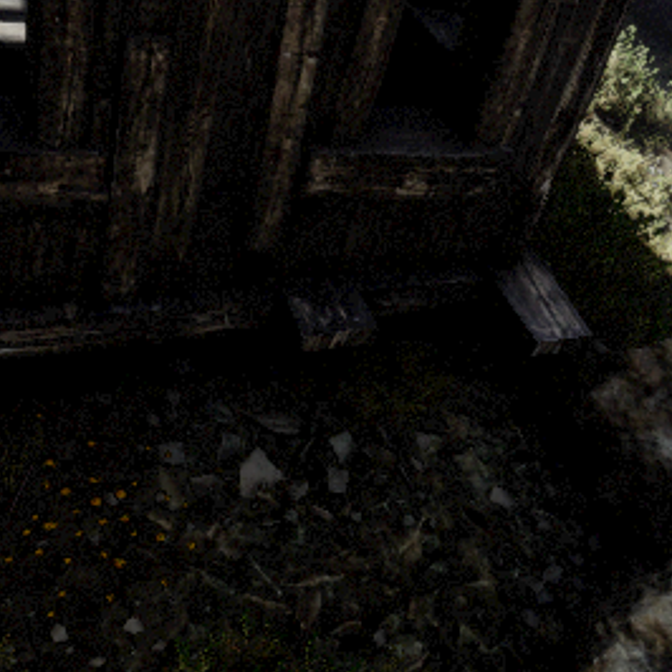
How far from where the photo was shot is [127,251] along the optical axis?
410 centimetres

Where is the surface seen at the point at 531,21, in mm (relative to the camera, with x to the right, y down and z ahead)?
(1040, -1687, 4124)

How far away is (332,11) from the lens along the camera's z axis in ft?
12.0

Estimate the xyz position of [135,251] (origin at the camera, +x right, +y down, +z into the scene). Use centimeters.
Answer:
(-103, -46, 412)

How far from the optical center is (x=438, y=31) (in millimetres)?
5532

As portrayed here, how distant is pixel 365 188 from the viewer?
4.41m

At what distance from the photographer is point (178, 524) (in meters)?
4.18

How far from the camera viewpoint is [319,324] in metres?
4.62

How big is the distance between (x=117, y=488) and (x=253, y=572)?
806 millimetres

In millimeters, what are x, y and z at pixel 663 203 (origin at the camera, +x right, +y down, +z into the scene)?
(3358, -1403, 8186)

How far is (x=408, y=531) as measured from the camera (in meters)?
4.54

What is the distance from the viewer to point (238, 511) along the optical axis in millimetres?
4331

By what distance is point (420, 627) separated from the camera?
4.18m
